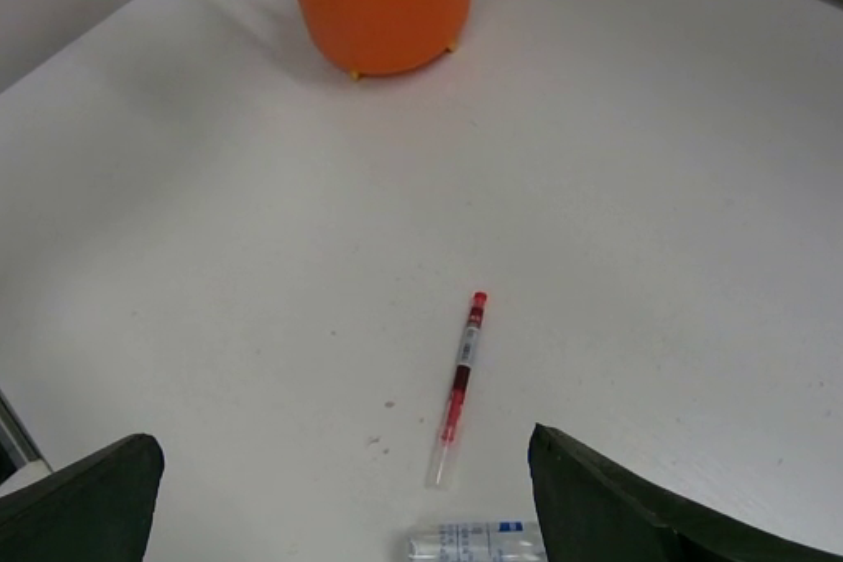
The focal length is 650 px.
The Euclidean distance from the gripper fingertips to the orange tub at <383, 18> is eighteen inches.
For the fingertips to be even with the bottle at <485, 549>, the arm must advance three inches.
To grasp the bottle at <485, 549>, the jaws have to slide right.
